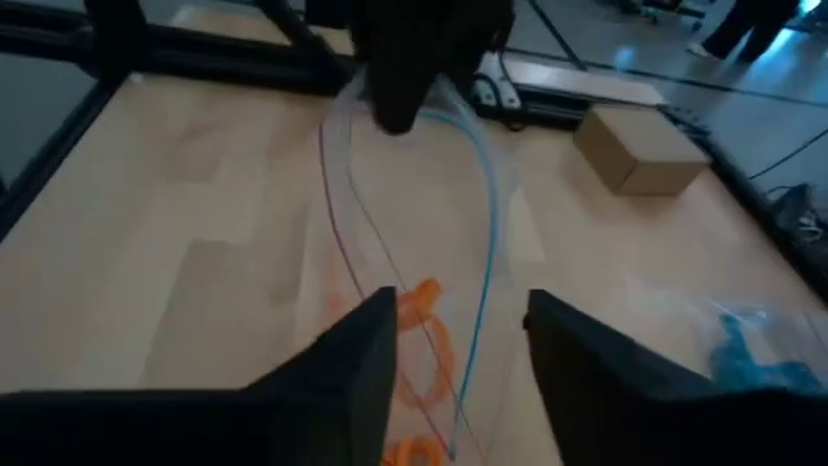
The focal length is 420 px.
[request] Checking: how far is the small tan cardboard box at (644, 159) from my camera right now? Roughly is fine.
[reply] 45 cm
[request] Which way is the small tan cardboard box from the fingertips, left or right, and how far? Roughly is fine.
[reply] Right: 23 cm
